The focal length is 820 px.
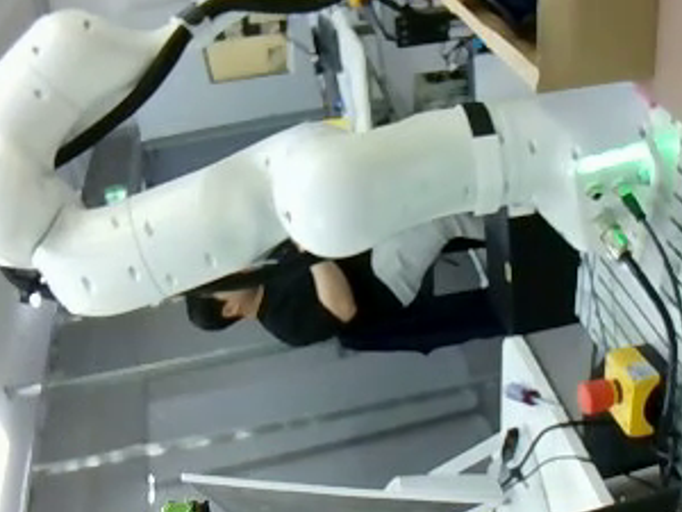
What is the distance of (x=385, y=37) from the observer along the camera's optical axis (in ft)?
8.687

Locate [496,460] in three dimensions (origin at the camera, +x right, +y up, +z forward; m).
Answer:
(0.236, -0.311, 1.219)

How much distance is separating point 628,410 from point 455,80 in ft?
6.636

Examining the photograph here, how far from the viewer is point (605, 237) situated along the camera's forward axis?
854mm

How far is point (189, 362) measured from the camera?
4.347 meters

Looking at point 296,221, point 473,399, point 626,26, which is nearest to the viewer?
point 626,26

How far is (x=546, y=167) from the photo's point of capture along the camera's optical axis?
0.827 m

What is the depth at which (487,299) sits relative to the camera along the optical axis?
10.248 ft

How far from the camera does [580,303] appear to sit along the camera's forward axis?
3.695ft

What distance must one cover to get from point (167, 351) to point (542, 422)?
3.610 metres

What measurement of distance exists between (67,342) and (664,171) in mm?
4203

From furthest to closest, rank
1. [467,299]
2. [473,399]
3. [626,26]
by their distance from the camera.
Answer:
[473,399] > [467,299] > [626,26]

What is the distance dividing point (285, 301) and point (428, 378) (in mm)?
1646

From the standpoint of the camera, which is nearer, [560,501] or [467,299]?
[560,501]

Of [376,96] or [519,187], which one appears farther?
[376,96]

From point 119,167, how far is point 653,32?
471.7cm

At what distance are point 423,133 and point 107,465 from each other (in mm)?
3309

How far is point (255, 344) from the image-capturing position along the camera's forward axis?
14.776 feet

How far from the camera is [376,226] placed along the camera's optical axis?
0.808 meters

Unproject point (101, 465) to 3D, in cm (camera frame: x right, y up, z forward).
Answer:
(-113.8, -96.9, 370.4)

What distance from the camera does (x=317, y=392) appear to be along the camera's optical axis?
4172 millimetres

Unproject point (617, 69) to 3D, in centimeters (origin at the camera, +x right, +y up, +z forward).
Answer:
(18.1, 12.5, 51.8)

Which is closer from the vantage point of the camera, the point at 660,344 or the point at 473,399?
the point at 660,344
